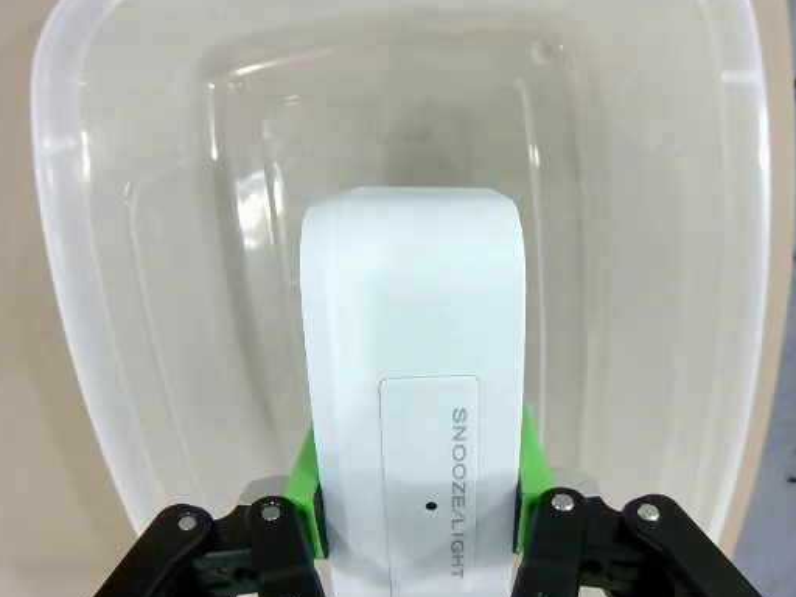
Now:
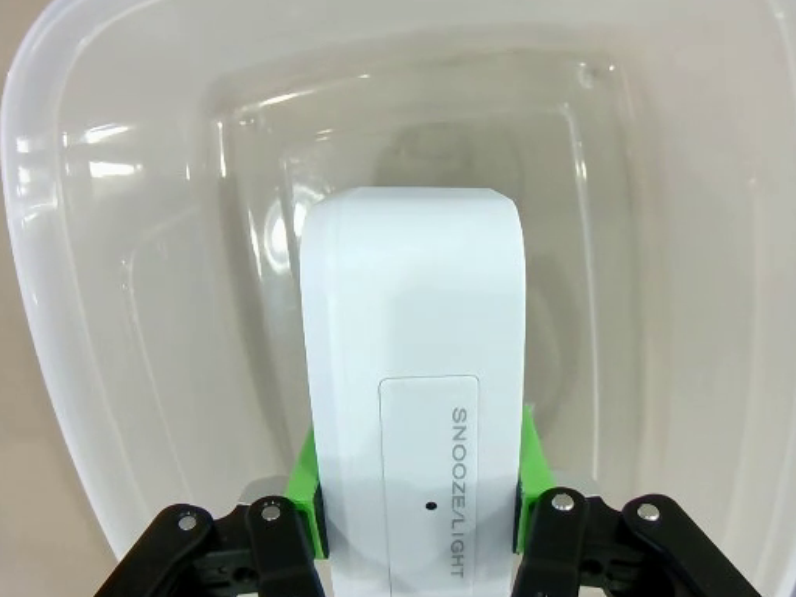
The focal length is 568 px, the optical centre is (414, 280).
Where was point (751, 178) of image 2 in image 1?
[679, 143]
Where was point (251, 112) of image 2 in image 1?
[239, 76]
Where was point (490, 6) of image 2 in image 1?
out of view
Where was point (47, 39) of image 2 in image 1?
[77, 4]
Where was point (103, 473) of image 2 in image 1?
[103, 392]
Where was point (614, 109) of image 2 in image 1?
[564, 84]
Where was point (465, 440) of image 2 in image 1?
moved
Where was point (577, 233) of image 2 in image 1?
[527, 194]
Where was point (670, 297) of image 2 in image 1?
[612, 253]
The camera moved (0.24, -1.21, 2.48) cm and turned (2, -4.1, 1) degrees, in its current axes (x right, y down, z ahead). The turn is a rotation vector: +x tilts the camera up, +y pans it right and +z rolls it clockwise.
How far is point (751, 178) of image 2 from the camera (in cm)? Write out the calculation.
In image 1: (679, 143)
Lens distortion: too large to triangulate
Estimated depth ≈ 14.6 cm
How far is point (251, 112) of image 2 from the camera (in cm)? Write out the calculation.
In image 1: (239, 76)
Lens distortion: too large to triangulate
Estimated depth ≈ 20.6 cm
